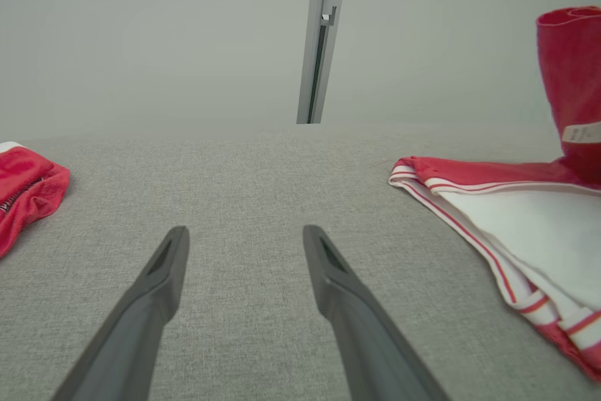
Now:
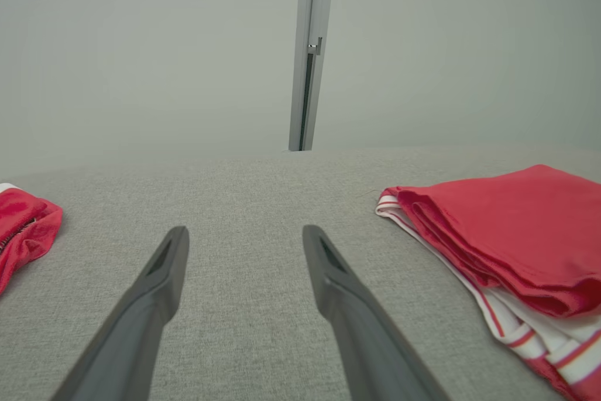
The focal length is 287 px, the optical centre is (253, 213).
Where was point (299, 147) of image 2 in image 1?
[309, 117]
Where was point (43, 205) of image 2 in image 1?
[50, 165]
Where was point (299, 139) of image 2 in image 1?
[308, 109]
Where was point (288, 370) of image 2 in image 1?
[299, 327]
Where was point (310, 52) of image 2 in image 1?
[323, 24]
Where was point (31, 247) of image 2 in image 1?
[39, 205]
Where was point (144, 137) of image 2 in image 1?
[149, 107]
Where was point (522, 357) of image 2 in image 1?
[533, 323]
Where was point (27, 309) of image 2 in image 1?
[36, 264]
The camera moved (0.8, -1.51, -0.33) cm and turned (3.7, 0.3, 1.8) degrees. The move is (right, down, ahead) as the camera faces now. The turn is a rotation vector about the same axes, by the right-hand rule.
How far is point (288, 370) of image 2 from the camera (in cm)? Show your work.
In image 1: (299, 327)
Lens distortion: small
With the camera's turn undone = (299, 327) rotated by (-3.7, -0.3, -1.8) degrees = (303, 347)
Parallax in y = 347 - 370 = -23 px
Pixels from centre = 347 - 213 = 134 px
Depth = (focal length * move down - pixels from centre * move ahead) / parallax = (287 * (-1.51) - 134 * (-0.33)) / (-23) = (-433.37 - (-44.22)) / (-23) = -389.15 / (-23) = 16.9 cm
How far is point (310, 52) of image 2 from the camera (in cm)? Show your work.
In image 1: (323, 24)
Lens distortion: small
With the camera's turn undone = (323, 24) rotated by (-3.7, -0.3, -1.8) degrees = (313, 48)
Parallax in y = 48 - 52 = -4 px, too small to triangulate
Estimated depth ≈ 64.9 cm
